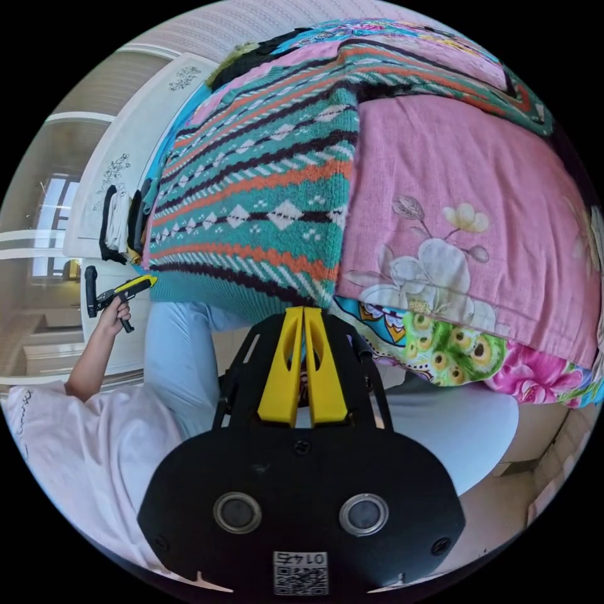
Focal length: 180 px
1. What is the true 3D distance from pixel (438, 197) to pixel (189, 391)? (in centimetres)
46.8 cm.
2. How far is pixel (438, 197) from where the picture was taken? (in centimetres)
10.3 cm.
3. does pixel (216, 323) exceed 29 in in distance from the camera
Nope.
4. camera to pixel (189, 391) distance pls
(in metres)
0.293 m.
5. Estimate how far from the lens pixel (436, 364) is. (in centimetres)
14.4 cm.
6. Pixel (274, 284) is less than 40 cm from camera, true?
Yep.
